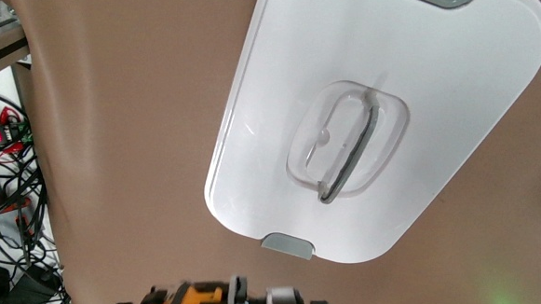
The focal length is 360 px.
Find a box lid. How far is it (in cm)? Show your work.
Location: (271, 125)
Endpoints: (238, 64), (485, 135)
Size in the image = √((485 - 238)² + (135 - 64)²) = 257 px
Actual size ≈ 23.4 cm
Depth = focal length · actual size / size in the image = 360 · 23.4 / 257 = 32.8 cm
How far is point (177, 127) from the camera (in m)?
0.542
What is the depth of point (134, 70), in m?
0.494
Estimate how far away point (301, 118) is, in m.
0.339
